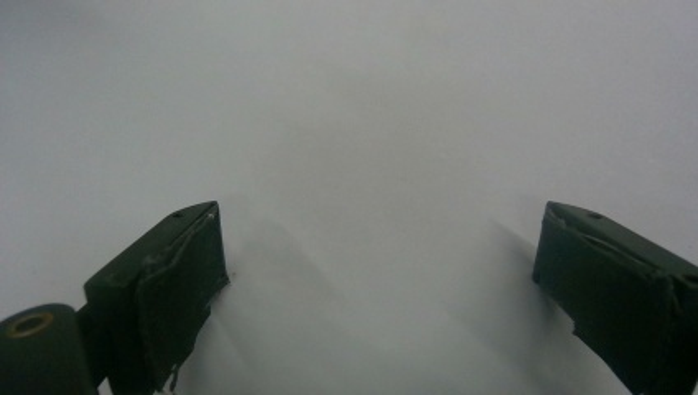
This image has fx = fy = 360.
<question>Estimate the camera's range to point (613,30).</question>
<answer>5.8 inches</answer>
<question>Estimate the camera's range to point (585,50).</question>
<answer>5.7 inches</answer>
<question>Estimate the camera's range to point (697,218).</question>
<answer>4.3 inches</answer>
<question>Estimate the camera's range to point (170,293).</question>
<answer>2.7 inches</answer>
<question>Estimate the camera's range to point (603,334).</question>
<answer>2.5 inches</answer>
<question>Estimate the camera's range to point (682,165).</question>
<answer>4.6 inches</answer>
